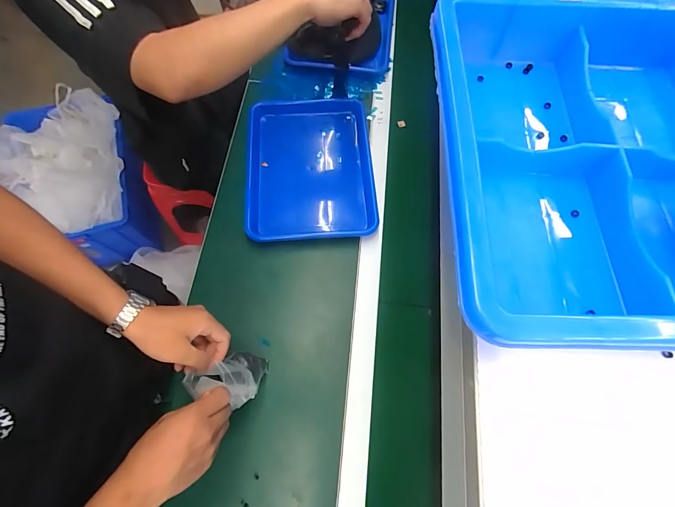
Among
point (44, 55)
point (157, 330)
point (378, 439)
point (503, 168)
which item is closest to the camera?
point (503, 168)

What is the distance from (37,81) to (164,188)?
1404 mm

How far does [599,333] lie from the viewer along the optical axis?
13.9 cm

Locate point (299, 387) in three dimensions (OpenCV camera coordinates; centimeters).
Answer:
(-6.3, 22.4, 56.6)

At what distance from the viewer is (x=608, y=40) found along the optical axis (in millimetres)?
232

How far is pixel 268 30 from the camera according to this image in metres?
0.45

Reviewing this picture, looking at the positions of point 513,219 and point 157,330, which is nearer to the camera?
point 513,219

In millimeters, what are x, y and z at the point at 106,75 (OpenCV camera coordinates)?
(-358, -277, 527)

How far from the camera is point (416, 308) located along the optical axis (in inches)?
23.82

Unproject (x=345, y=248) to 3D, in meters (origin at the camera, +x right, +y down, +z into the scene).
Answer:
(0.015, -0.010, 0.652)

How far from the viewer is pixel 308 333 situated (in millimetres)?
589

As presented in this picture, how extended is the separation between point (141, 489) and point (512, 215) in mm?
404

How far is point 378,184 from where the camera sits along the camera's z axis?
2.510ft

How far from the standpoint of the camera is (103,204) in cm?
108.7

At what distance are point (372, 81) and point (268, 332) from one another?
599 millimetres

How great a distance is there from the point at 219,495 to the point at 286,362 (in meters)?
0.20

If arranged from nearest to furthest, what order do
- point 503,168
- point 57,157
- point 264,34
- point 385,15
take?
point 503,168 < point 264,34 < point 385,15 < point 57,157

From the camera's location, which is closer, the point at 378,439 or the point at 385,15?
the point at 378,439

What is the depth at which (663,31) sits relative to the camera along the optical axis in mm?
226

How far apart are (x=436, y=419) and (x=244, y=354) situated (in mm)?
328

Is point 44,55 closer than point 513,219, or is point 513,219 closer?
point 513,219

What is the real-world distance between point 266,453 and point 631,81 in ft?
1.99

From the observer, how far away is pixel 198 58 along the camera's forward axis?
44.6 cm
